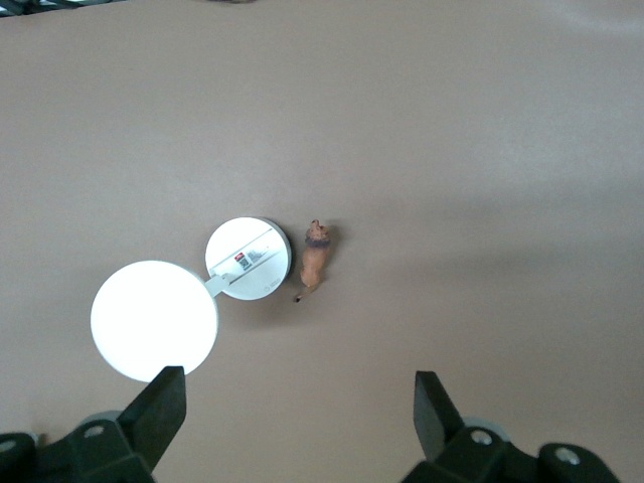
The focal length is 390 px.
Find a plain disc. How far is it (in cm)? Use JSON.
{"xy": [153, 321], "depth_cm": 36.6}
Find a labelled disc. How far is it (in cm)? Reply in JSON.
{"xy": [249, 260], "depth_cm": 55.8}
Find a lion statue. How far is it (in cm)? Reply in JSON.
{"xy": [316, 260], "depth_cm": 52.2}
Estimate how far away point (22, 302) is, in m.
0.609
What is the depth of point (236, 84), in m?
0.553
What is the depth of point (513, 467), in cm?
10.0
